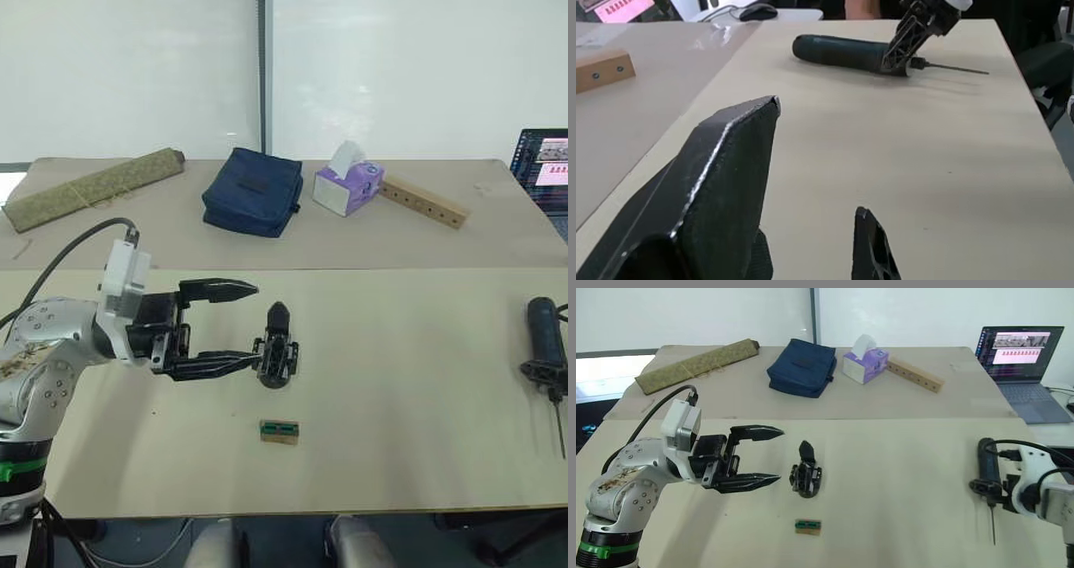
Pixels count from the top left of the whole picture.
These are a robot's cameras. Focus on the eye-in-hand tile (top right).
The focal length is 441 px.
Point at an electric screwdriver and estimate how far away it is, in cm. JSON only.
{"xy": [853, 53], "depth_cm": 55.4}
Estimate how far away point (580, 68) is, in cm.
51.4
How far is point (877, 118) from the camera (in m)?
0.460
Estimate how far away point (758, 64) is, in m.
0.594
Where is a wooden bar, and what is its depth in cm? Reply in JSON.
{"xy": [579, 77], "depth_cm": 51.5}
